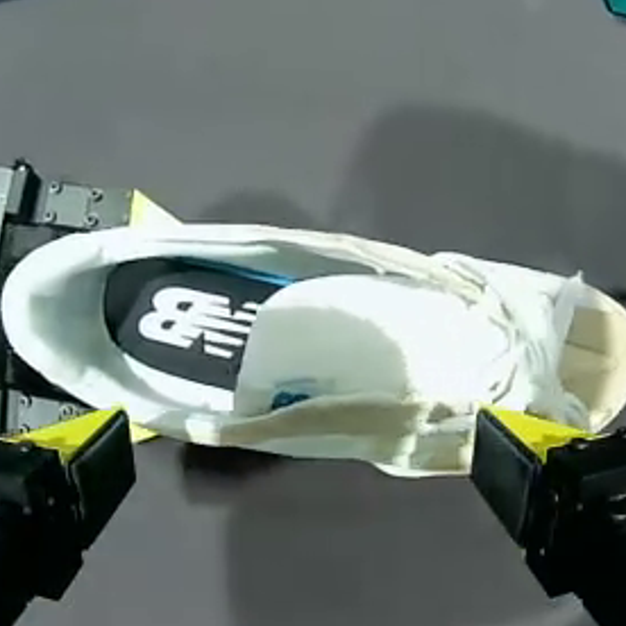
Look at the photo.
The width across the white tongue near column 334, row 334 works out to 3.8 centimeters.
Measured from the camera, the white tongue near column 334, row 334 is 14.9 centimeters away.
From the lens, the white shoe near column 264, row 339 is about 14.5 centimeters away.
